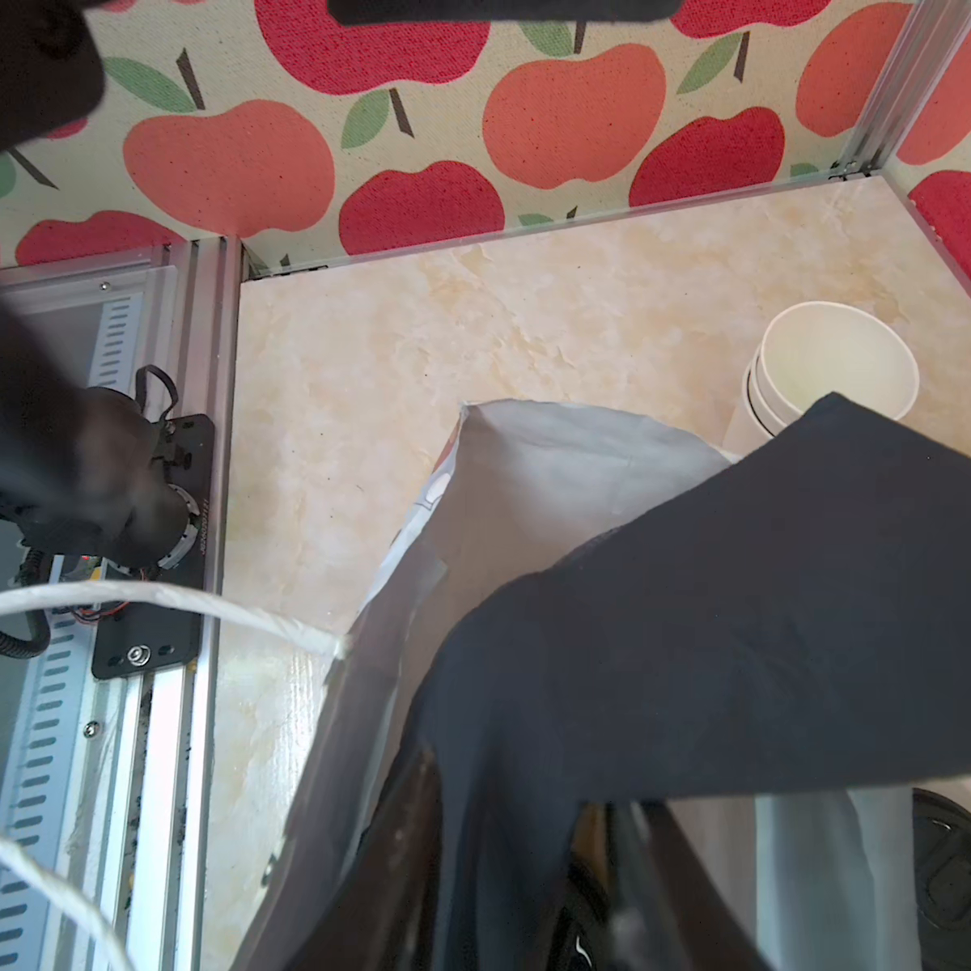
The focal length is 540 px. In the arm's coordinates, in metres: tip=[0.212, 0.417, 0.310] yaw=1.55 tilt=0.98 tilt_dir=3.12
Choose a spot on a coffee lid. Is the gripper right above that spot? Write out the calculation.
Coffee lid: pixel (955, 883)
Going straight down, the gripper lands at: (515, 781)
Offset right in the image ≈ 0.233 m
Offset up in the image ≈ -0.047 m
Image right, in the arm's axes = (cos(yaw), sin(yaw)) = (cos(1.55), sin(1.55)) = (0.021, 1.000)
Image up, in the arm's axes = (-sin(yaw), cos(yaw)) = (-1.000, 0.021)
Move = offset right × image right + offset up × image up = 0.233 × (0.021, 1.000) + (-0.047) × (-1.000, 0.021) = (0.052, 0.232) m
New position = tip + move = (0.212, 0.417) + (0.052, 0.232) = (0.264, 0.649) m
Length of the move = √(0.052² + 0.232²) = 0.238 m
Lined up (within 0.02 m)? 0.238 ≥ 0.02, so no
